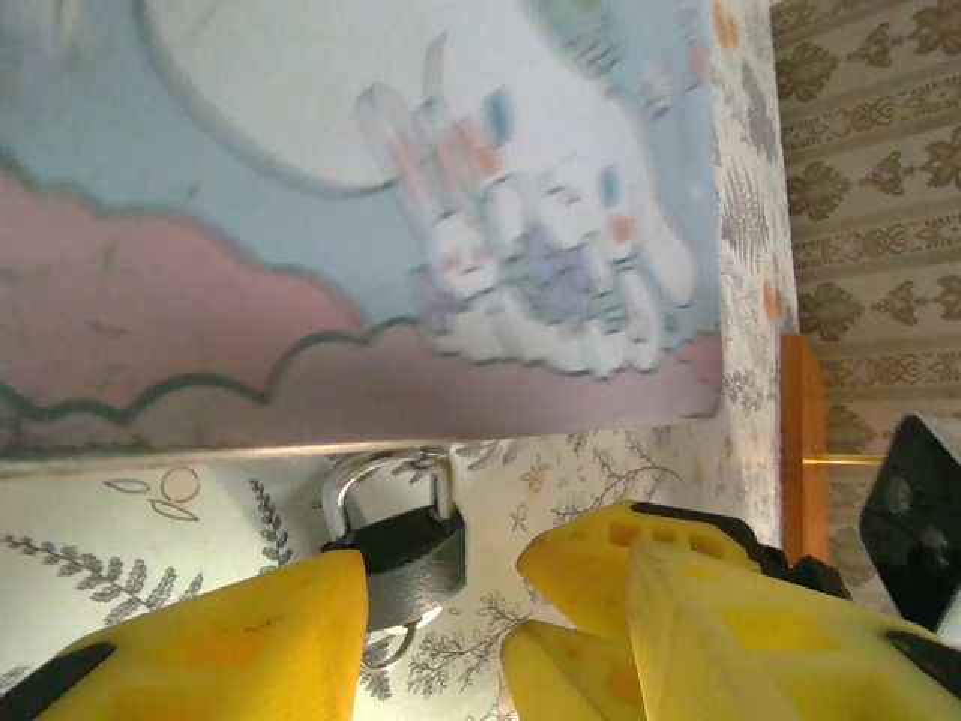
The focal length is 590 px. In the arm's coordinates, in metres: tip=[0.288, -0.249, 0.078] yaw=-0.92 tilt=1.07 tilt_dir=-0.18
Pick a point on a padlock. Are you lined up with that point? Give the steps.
Padlock: pixel (415, 549)
Going straight down, the gripper lands at: (273, 546)
Offset right in the picture ≈ 0.015 m
Offset up in the picture ≈ 0.000 m
Picture right, in the arm's axes = (cos(yaw), sin(yaw)) = (cos(-0.92), sin(-0.92)) = (0.606, -0.796)
Picture up, in the arm's axes = (-sin(yaw), cos(yaw)) = (0.796, 0.606)
Move = offset right × picture right + offset up × picture up = 0.015 × (0.606, -0.796) + 0.000 × (0.796, 0.606) = (0.009, -0.012) m
New position = tip + move = (0.288, -0.249) + (0.009, -0.012) = (0.297, -0.261) m
Distance to move = √(0.009² + (-0.012)²) = 0.015 m
Lined up (within 0.02 m)? 0.015 < 0.02, so yes
